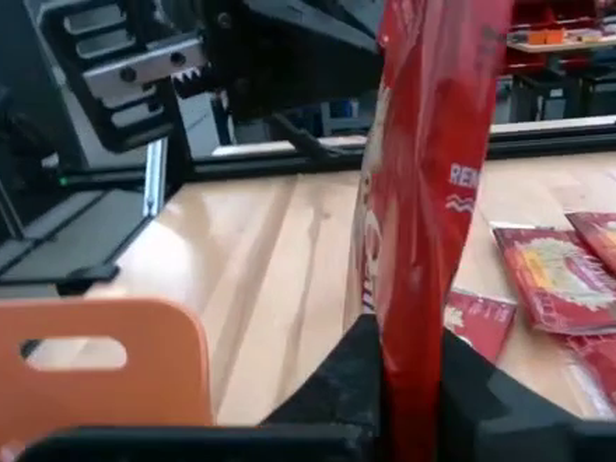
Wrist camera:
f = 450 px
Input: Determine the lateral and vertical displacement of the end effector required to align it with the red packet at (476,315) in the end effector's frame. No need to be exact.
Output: Right by 9 cm / down by 11 cm.
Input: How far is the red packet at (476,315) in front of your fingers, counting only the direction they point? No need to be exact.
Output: About 21 cm.
